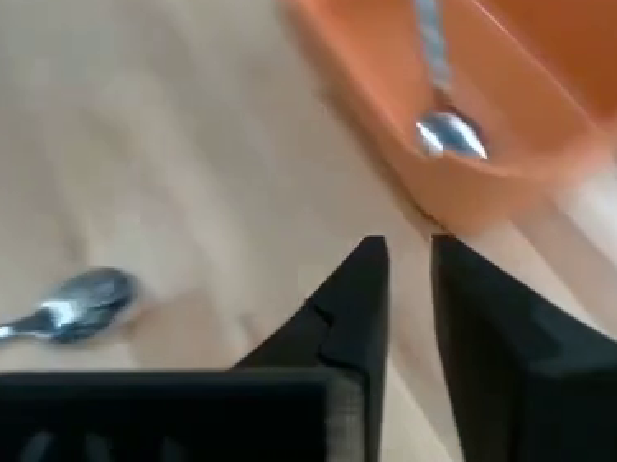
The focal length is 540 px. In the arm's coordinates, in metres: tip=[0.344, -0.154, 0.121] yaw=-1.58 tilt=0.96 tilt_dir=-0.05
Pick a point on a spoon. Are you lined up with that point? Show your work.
Spoon: at (84, 306)
Where the gripper would land if it went straight down: (367, 393)
Error right in the picture ≈ -0.116 m
Error up in the picture ≈ 0.027 m
Picture right, in the arm's axes = (cos(yaw), sin(yaw)) = (cos(-1.58), sin(-1.58)) = (-0.009, -1.000)
Picture up, in the arm's axes = (-sin(yaw), cos(yaw)) = (1.000, -0.009)
Move = error right × picture right + error up × picture up = -0.116 × (-0.009, -1.000) + 0.027 × (1.000, -0.009) = (0.028, 0.116) m
Goal = tip + move = (0.344, -0.154) + (0.028, 0.116) = (0.372, -0.038) m
Distance to move = √(0.028² + 0.116²) = 0.119 m
Lined up (within 0.02 m)? 0.119 ≥ 0.02, so no
